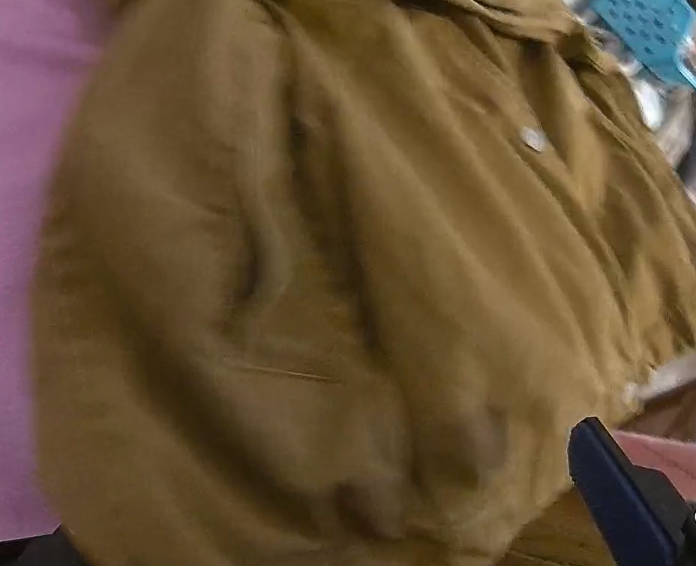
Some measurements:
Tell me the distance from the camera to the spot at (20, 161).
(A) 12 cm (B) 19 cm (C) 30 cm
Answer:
A
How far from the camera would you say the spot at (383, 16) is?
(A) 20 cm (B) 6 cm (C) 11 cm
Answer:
A
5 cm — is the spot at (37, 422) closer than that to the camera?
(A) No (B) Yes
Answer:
A
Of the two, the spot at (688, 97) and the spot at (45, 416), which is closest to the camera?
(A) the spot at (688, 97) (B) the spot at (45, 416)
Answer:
B
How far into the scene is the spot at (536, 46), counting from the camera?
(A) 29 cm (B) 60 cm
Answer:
A
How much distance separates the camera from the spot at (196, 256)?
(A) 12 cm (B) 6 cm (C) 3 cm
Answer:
A
